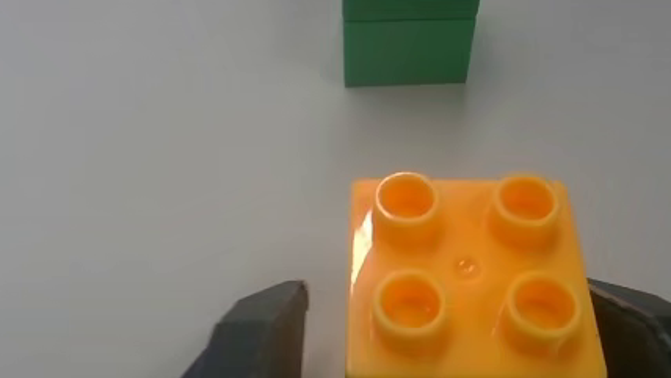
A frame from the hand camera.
* **object length the green cube @ column 403, row 52:** 0.031 m.
* **deeper object, the green cube @ column 403, row 52 vs the orange cube @ column 475, row 355:** The green cube.
